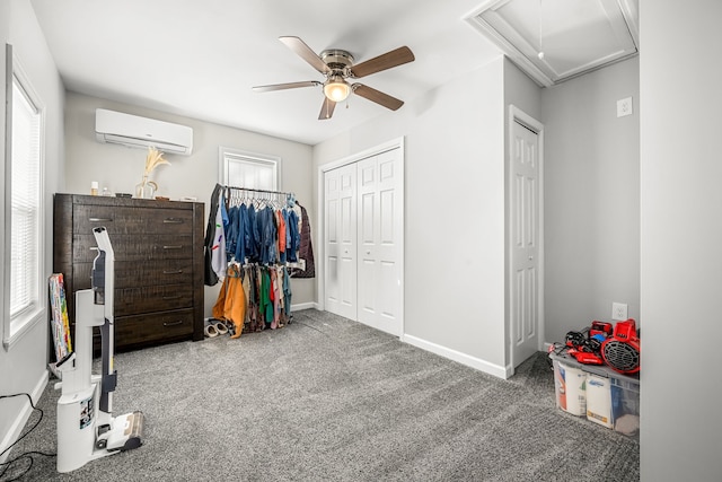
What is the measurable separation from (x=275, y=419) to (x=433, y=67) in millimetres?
2830

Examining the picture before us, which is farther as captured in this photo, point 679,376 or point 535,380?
point 535,380

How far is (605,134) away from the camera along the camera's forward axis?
8.44ft

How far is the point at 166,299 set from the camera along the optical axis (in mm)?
3078

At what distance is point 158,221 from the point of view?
10.0 ft

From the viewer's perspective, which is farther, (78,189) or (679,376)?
(78,189)

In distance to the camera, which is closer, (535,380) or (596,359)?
(596,359)

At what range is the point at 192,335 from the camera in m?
3.23

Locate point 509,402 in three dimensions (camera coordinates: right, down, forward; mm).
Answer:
(972, 1057, 2066)

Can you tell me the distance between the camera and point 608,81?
2547 mm

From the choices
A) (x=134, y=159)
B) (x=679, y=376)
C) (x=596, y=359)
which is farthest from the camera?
(x=134, y=159)

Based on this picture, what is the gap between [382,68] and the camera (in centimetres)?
213

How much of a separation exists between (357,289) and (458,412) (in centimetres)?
226

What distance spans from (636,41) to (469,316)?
91.7 inches

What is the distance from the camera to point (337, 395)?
2.16 metres

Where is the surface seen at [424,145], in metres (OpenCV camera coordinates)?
(0.62, -0.93, 3.06)

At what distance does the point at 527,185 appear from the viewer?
273cm

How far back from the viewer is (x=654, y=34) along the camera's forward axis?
1.20 m

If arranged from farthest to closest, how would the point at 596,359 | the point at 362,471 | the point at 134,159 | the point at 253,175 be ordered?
the point at 253,175 → the point at 134,159 → the point at 596,359 → the point at 362,471

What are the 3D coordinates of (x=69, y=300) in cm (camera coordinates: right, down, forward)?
(-246, 50, 266)

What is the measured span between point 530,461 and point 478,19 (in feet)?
8.28

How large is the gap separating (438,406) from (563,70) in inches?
111

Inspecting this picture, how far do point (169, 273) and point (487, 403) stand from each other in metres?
2.99
